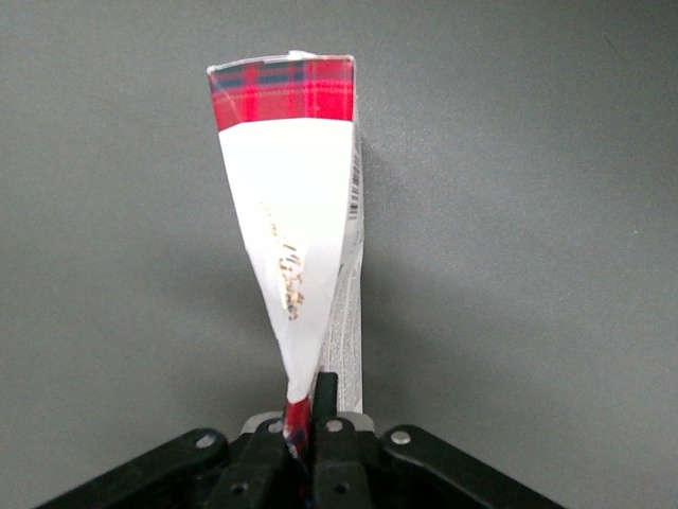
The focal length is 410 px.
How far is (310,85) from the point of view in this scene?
11.1 centimetres

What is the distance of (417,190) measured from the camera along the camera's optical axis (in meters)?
0.214

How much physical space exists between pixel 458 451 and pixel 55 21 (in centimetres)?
27.6

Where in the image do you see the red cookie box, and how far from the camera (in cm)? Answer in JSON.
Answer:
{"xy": [298, 191], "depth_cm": 11.4}

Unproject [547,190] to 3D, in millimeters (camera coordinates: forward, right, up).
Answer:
(210, 105, 36)

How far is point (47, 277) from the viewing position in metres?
0.228

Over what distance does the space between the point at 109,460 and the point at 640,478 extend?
0.960 feet

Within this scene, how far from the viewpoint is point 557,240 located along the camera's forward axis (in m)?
0.211

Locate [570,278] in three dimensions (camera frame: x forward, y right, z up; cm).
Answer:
(21.2, 11.9, -0.9)

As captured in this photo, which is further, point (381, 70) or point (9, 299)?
point (9, 299)

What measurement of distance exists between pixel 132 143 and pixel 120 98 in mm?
25

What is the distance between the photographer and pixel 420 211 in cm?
21.4

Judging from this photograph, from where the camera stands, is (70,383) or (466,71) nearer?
(466,71)

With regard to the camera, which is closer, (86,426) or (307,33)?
(307,33)

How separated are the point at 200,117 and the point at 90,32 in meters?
0.074

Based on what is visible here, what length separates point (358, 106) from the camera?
212mm

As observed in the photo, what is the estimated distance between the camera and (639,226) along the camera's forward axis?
20.9cm

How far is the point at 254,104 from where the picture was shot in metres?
0.113
